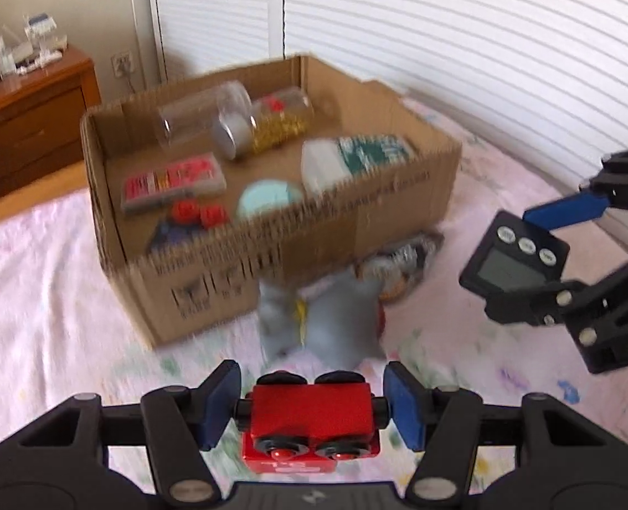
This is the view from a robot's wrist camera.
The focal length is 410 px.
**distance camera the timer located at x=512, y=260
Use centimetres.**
20.6 cm

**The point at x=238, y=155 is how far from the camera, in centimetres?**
35.9 cm

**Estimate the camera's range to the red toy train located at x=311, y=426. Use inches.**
4.8 in

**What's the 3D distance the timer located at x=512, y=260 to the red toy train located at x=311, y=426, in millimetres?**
147 mm

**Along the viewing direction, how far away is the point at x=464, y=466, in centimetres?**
6.4 cm

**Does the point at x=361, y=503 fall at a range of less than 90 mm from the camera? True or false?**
true

